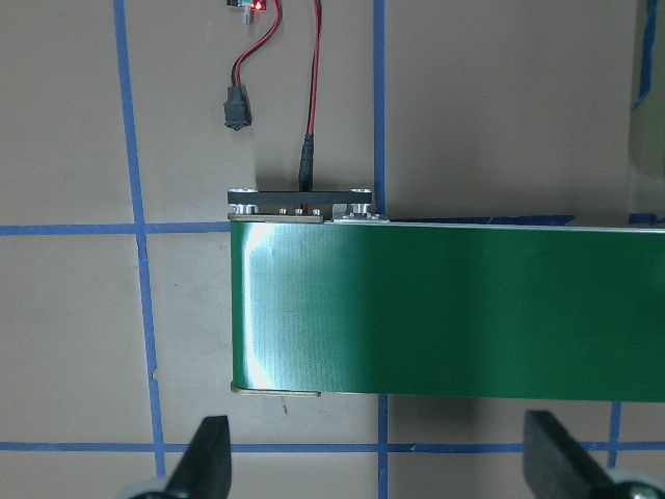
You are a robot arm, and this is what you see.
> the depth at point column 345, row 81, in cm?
45.2 cm
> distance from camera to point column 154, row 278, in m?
0.491 m
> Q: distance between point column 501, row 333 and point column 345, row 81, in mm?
267 mm
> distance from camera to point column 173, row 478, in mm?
113 mm
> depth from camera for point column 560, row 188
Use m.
0.461 m
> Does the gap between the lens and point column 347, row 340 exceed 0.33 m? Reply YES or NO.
YES
